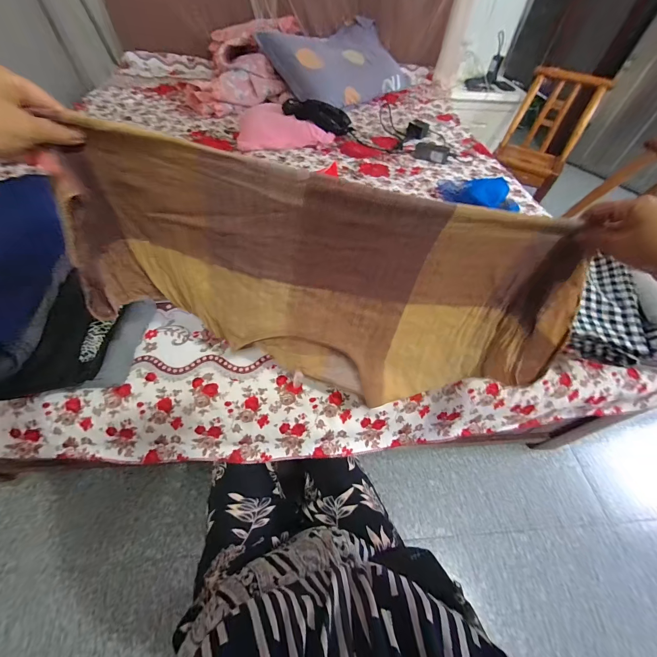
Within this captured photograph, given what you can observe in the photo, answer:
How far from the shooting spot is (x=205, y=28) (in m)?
1.357

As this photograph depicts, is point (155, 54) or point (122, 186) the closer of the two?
point (122, 186)

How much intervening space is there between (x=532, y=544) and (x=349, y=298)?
90.7 cm

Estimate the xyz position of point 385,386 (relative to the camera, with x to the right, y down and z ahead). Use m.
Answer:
(0.088, 0.090, 0.440)

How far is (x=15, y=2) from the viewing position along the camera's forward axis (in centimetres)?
110.1

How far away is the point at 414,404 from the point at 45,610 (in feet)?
3.136

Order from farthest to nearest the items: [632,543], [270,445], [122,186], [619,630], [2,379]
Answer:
[632,543]
[619,630]
[270,445]
[2,379]
[122,186]

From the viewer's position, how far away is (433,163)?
106.8 cm

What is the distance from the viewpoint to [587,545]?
2.527ft

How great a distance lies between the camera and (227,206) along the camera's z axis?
32.0 cm

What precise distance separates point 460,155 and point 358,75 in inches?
26.05

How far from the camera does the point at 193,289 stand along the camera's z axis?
15.47 inches

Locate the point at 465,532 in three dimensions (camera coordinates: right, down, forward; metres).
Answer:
(0.380, 0.564, 0.789)

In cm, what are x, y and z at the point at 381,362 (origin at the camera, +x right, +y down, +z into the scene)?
(8.0, 5.2, 43.2)

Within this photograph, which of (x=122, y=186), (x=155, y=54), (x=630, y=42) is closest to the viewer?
(x=122, y=186)

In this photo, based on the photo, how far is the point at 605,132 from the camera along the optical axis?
174.7cm

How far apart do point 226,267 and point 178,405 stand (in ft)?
0.884

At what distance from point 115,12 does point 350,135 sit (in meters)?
1.230

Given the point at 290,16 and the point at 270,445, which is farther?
the point at 290,16

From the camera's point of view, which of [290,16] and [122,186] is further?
[290,16]

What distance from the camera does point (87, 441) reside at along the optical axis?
0.478 metres

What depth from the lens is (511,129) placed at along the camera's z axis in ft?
4.836

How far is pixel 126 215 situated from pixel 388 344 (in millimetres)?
372
